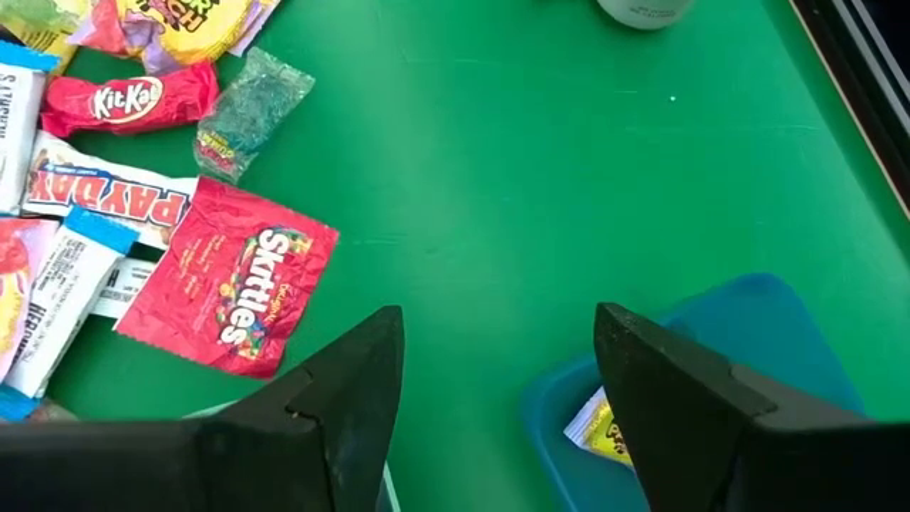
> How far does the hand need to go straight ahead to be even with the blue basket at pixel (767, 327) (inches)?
around 3.1 inches
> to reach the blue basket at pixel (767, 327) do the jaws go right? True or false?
true
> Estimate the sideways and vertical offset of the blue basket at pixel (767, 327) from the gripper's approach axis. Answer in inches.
4.9 inches right and 1.7 inches down
